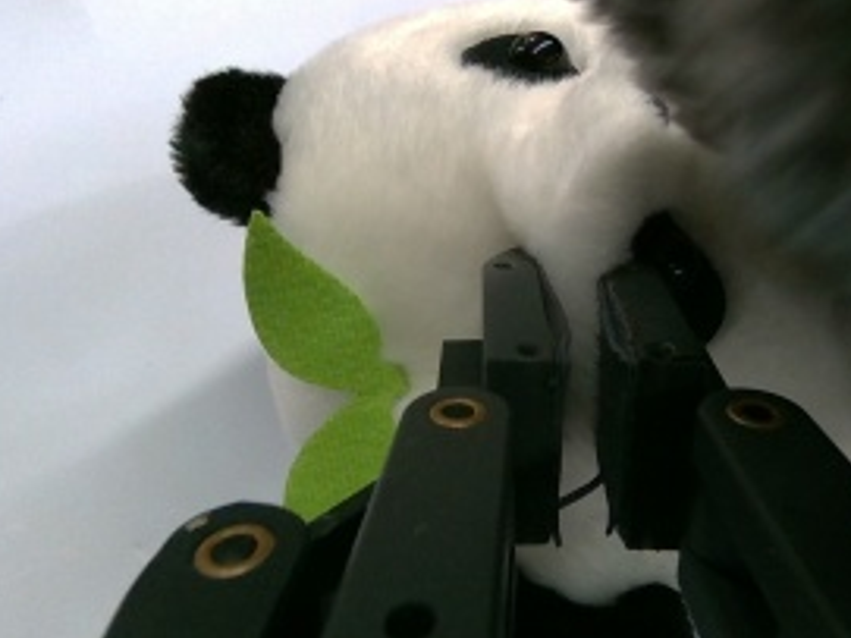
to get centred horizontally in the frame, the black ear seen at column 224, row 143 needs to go right.
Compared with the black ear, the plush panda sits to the right in the photo.
